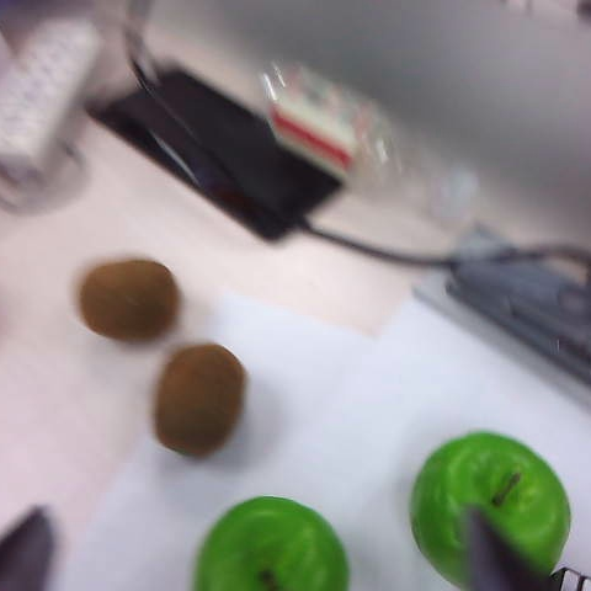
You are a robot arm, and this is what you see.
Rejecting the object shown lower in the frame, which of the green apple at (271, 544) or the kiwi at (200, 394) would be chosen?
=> the kiwi
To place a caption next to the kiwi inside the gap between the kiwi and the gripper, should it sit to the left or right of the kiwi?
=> right
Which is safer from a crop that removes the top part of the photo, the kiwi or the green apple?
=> the green apple
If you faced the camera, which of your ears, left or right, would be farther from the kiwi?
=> left
